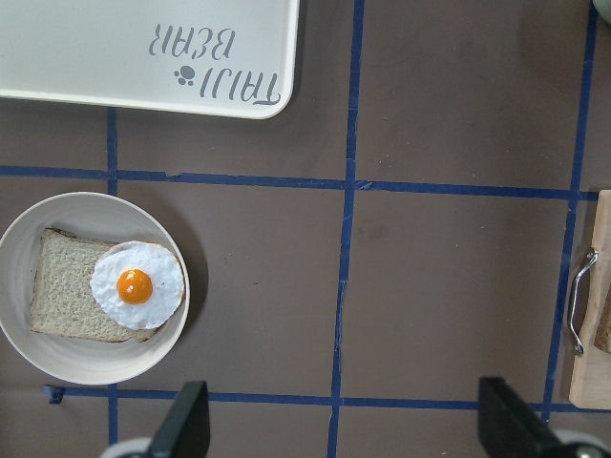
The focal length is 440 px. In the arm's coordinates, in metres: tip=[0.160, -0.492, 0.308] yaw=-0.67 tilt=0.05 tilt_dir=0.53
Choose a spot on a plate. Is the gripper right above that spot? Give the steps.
Plate: pixel (92, 215)
Going straight down, the gripper lands at: (314, 265)
Error right in the image ≈ -0.226 m
Error up in the image ≈ 0.058 m
Image right, in the arm's axes = (cos(yaw), sin(yaw)) = (cos(-0.67), sin(-0.67)) = (0.784, -0.621)
Image up, in the arm's axes = (-sin(yaw), cos(yaw)) = (0.621, 0.784)
Move = error right × image right + error up × image up = -0.226 × (0.784, -0.621) + 0.058 × (0.621, 0.784) = (-0.141, 0.186) m
Goal = tip + move = (0.160, -0.492) + (-0.141, 0.186) = (0.019, -0.306) m
Distance to move = √((-0.141)² + 0.186²) = 0.233 m
Lined up (within 0.02 m)? 0.233 ≥ 0.02, so no
